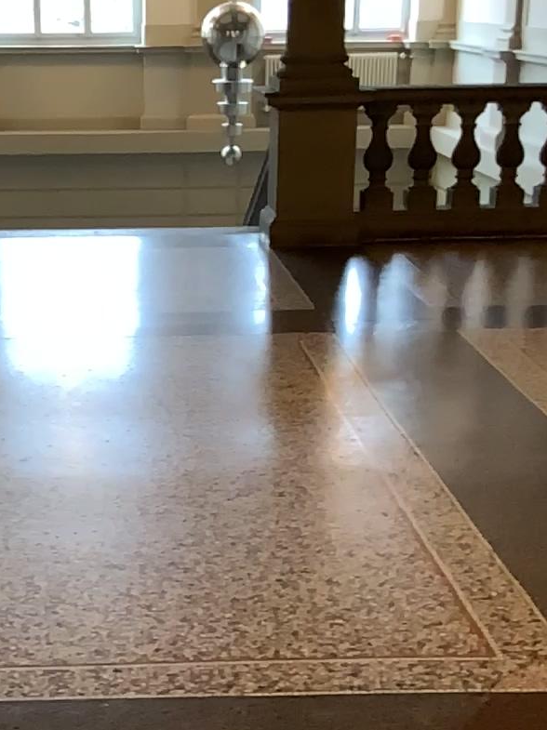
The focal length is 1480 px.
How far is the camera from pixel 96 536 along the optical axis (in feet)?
13.9

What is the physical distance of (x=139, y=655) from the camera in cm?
348

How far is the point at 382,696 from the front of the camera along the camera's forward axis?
3299 mm

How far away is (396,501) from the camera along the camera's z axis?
4578 mm

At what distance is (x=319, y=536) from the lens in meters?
4.28

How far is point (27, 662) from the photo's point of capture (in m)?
3.42
